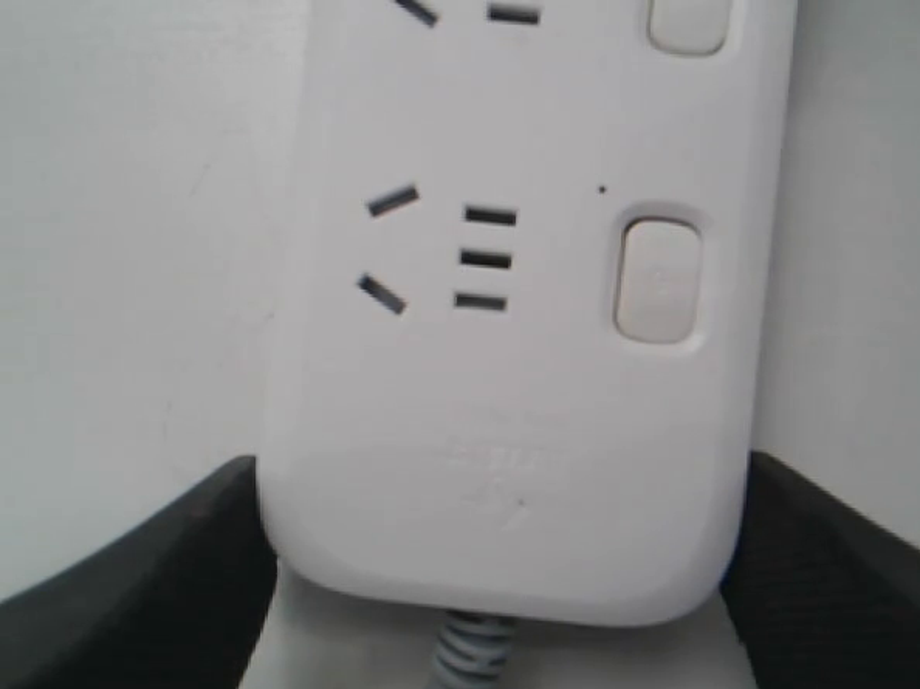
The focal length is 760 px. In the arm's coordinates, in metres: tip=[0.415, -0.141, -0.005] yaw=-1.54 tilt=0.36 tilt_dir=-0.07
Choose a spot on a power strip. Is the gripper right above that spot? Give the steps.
Power strip: pixel (510, 432)
Where the gripper would land: (503, 540)
Offset right in the image ≈ 0.000 m
Offset up in the image ≈ 0.019 m
Image right, in the arm's axes = (cos(yaw), sin(yaw)) = (cos(-1.54), sin(-1.54)) = (0.031, -1.000)
Image up, in the arm's axes = (-sin(yaw), cos(yaw)) = (1.000, 0.031)
Move = offset right · image right + offset up · image up = 0.000 · (0.031, -1.000) + 0.019 · (1.000, 0.031) = (0.019, 0.001) m
Goal = tip + move = (0.415, -0.141) + (0.019, 0.001) = (0.434, -0.140) m
Length of the move = √(0.019² + 0.001²) = 0.019 m
Lined up (within 0.02 m)? 0.019 < 0.02, so yes
